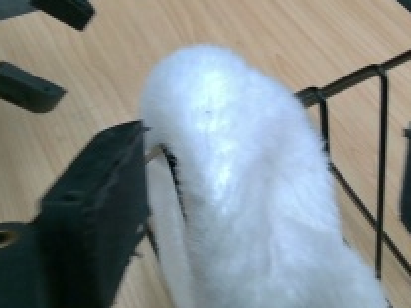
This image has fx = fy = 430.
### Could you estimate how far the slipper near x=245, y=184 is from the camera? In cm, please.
10.9 centimetres

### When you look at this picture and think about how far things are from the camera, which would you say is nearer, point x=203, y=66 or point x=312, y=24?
point x=203, y=66

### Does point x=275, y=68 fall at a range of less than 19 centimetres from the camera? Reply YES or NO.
NO

